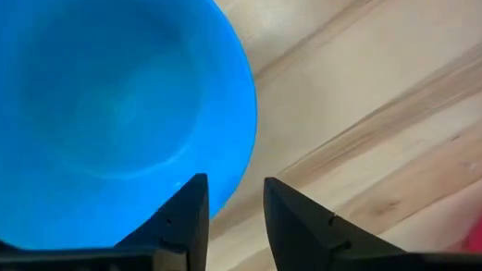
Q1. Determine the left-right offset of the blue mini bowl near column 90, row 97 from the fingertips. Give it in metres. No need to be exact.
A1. Left by 0.07 m

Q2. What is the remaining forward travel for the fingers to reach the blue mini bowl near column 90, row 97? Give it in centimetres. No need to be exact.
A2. About 4 cm

